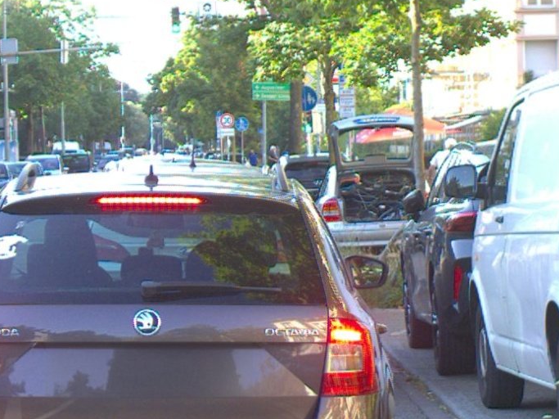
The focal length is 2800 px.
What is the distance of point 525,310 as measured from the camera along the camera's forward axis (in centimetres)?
1543

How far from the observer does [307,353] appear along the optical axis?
30.2ft

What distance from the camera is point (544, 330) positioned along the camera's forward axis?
14880 millimetres

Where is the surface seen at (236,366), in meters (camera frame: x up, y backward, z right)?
(-0.51, -9.15, -0.14)

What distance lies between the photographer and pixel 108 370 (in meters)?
9.17

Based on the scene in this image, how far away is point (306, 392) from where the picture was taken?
920 centimetres

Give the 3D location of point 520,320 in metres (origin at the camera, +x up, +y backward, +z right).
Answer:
(-0.61, -15.69, 1.35)

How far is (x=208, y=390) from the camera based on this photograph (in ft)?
30.1

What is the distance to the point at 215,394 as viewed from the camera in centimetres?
915

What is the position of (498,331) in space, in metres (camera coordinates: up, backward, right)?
(-0.73, -17.01, 1.32)

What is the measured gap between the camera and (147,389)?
29.7 ft

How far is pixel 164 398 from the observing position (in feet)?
29.9
